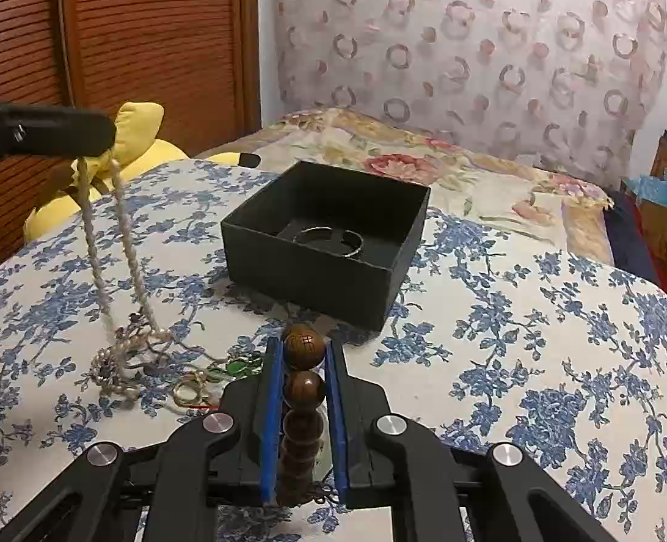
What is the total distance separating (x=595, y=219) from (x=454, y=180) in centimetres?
50.3

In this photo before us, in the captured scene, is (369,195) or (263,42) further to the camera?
(263,42)

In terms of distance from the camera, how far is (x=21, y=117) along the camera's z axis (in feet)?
0.29

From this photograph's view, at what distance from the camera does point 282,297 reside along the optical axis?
281mm

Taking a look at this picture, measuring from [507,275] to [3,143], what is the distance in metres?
0.36

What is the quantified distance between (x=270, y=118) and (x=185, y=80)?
4.432 feet

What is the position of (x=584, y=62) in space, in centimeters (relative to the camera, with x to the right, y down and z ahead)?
(135.1, -106.9, 142.6)

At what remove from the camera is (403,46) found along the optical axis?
180.2 cm

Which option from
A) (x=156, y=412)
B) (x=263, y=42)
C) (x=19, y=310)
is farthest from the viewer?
(x=263, y=42)

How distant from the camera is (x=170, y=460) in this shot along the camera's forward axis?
0.06 m

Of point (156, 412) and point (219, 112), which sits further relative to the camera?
point (219, 112)

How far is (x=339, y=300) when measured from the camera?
0.844 feet

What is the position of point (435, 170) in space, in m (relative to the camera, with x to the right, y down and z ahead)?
(0.344, -0.333, 1.198)

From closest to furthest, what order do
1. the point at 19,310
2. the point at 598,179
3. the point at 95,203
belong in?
the point at 19,310
the point at 95,203
the point at 598,179

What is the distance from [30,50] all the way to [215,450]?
0.99 metres

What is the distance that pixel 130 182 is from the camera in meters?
0.45

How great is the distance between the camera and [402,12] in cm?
168.6

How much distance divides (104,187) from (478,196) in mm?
1002

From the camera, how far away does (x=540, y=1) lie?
53.14 inches

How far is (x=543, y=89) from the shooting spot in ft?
5.33

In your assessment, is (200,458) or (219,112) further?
(219,112)

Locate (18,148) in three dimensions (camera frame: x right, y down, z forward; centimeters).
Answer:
(-10.8, -4.2, 9.1)

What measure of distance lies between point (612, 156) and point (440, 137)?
3.449 feet
